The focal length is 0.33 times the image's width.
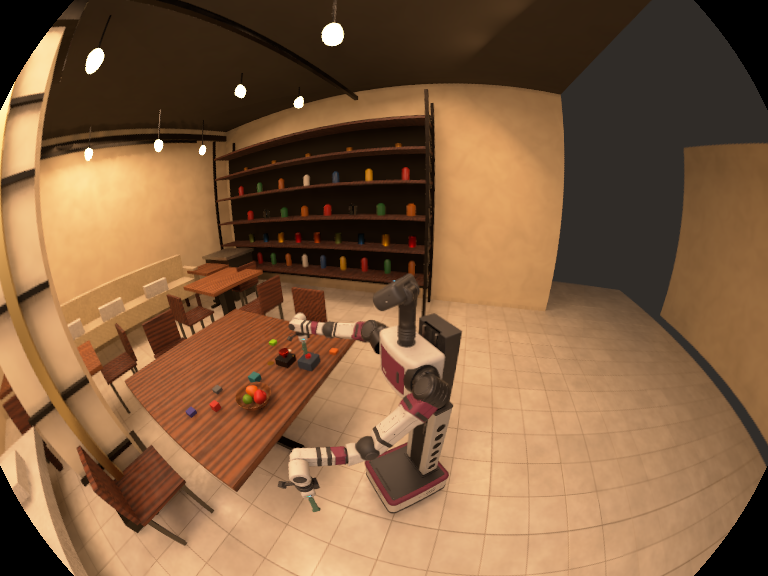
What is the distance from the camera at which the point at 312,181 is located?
12.778 feet

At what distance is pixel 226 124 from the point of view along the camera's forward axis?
3.869 meters

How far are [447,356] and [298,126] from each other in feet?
15.638

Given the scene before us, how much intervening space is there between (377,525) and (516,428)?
1.365 meters

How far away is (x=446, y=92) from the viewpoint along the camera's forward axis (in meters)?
3.013

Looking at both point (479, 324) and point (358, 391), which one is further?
point (479, 324)

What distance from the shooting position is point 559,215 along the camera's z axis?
3.154 metres

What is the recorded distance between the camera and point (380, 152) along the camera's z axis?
3.197 meters

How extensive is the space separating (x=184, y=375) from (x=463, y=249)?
12.615 feet

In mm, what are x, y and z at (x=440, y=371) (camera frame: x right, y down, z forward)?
(199, 294, 852)

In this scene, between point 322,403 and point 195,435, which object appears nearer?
point 195,435

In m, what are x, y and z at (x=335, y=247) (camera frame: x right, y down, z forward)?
(-0.727, -0.607, 3.744)

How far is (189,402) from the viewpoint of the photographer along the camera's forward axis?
42.52 inches

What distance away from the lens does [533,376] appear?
2329 mm

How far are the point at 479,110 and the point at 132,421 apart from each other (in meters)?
5.884

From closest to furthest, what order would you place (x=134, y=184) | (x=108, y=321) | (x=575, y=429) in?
1. (x=575, y=429)
2. (x=108, y=321)
3. (x=134, y=184)

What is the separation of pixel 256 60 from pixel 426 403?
3.642 m

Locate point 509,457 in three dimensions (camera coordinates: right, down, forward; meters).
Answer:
(0.962, 1.299, 1.487)

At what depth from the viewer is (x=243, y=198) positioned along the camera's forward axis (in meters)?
4.457

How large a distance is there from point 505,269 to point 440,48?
3.292 meters

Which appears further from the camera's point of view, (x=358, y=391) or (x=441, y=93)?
(x=441, y=93)

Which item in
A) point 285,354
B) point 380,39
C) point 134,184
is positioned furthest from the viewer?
point 134,184

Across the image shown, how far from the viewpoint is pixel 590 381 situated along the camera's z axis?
2.072 m
